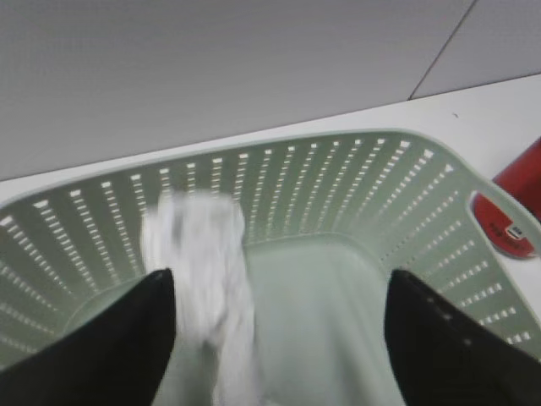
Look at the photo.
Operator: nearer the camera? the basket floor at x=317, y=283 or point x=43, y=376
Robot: point x=43, y=376
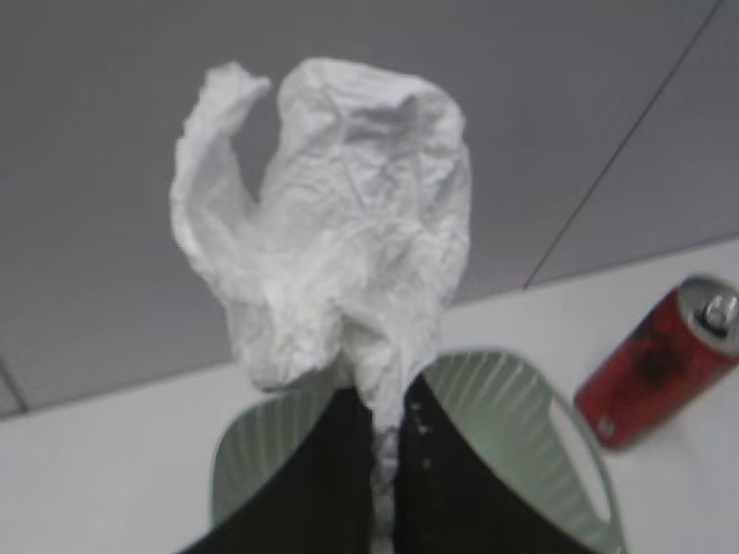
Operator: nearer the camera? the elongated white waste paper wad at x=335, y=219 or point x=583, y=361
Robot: elongated white waste paper wad at x=335, y=219
